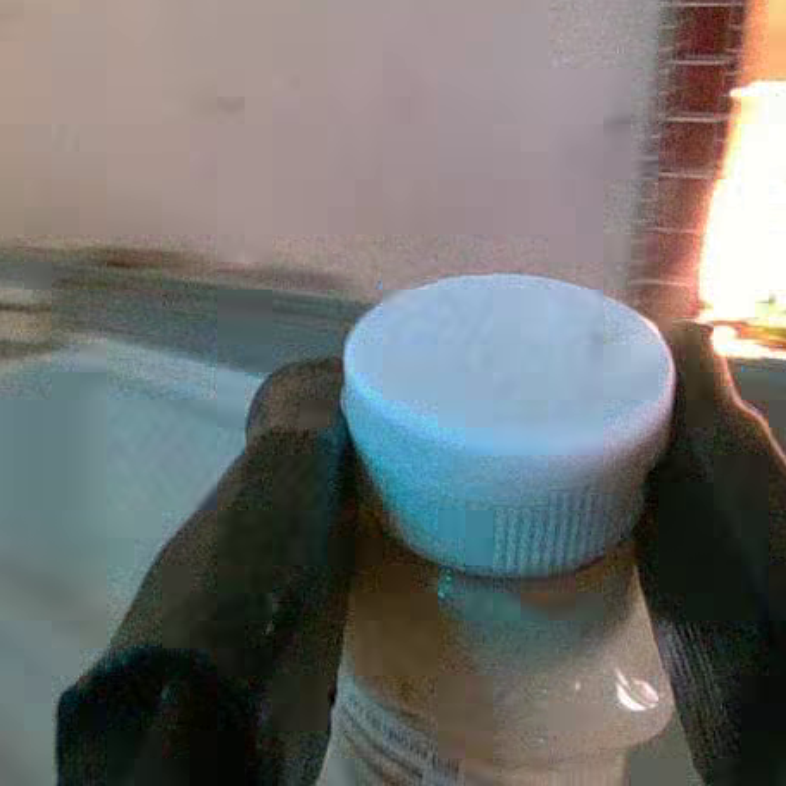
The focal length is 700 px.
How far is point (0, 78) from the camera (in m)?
0.861
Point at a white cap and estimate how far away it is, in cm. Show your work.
Position in the image: (505, 411)
Opposite edges: (349, 426), (666, 426)
Size in pixels = 666 − 349 = 317 px
True size ≈ 3.2 cm
Distance from the camera = focal length × true size / size in pixels = 700 × 3.2 / 317 = 7.1 cm
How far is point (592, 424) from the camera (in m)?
0.066
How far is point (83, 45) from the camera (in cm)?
85.3
